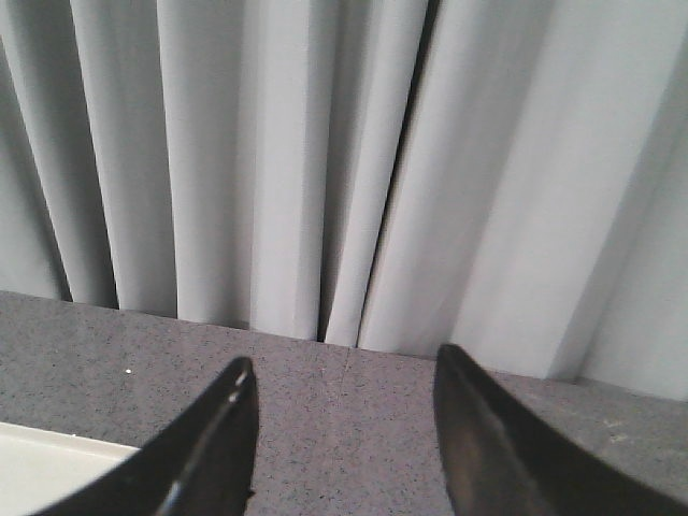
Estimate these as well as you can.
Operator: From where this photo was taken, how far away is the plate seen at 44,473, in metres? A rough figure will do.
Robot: 0.49
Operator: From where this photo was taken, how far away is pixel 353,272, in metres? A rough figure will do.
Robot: 0.62
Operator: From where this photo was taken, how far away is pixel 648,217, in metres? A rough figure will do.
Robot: 0.58
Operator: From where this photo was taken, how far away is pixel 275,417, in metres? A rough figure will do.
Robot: 0.57
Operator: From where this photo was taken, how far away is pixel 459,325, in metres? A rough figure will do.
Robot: 0.69
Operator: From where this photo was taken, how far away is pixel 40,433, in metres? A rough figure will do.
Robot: 0.52
